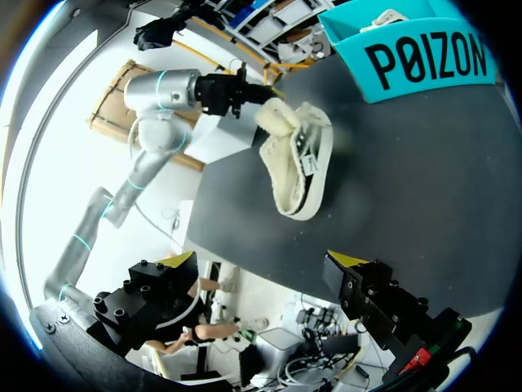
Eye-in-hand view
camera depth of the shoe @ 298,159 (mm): 273
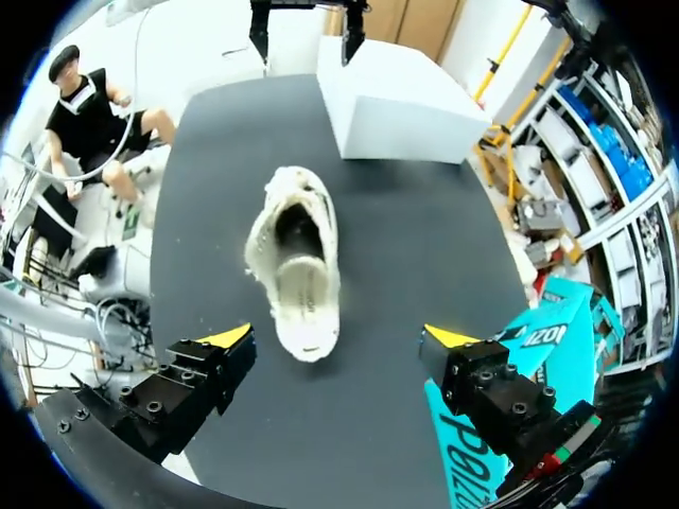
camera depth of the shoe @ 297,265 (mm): 232
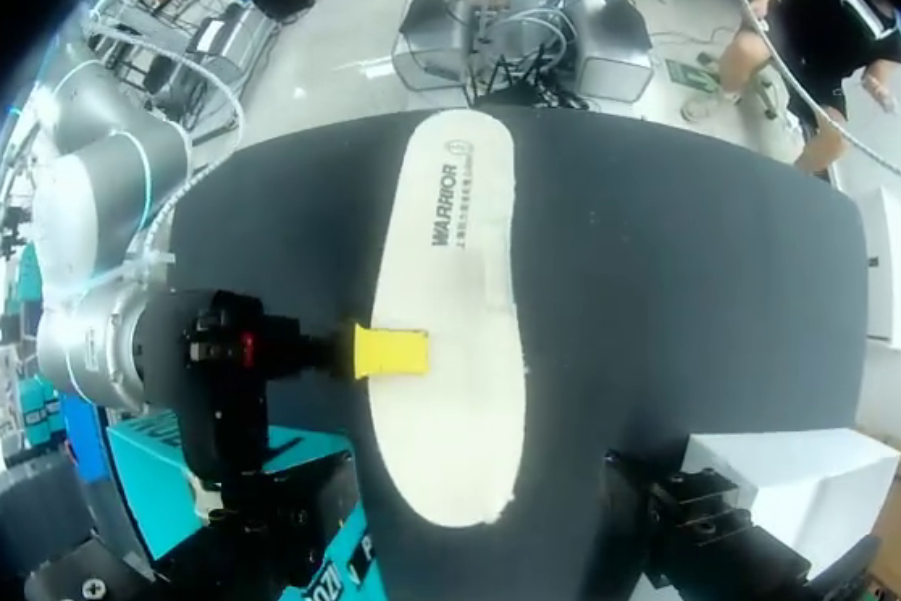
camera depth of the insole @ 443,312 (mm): 177
